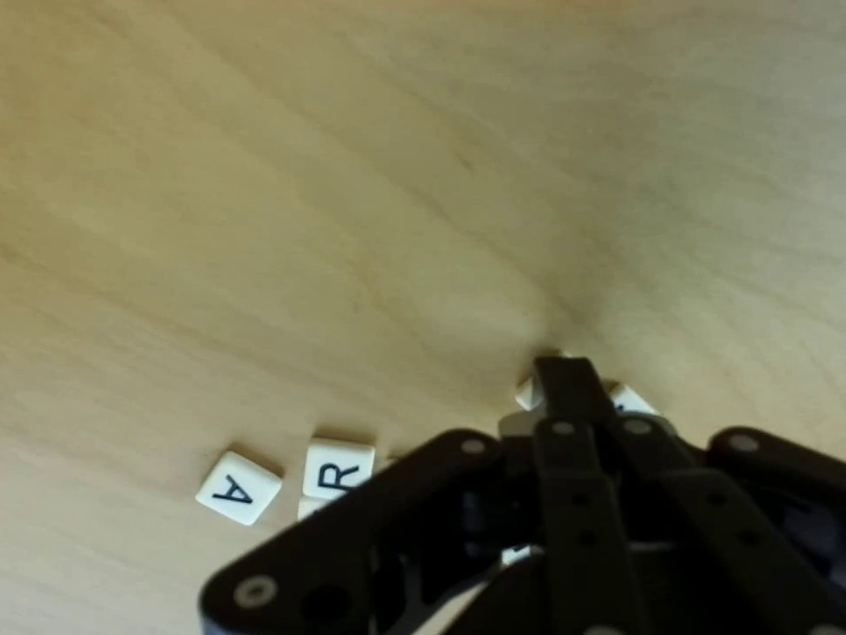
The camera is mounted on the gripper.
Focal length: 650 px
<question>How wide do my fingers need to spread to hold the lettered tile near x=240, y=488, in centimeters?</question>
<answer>1.9 centimeters</answer>
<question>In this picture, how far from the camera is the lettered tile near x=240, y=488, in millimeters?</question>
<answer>184 millimeters</answer>
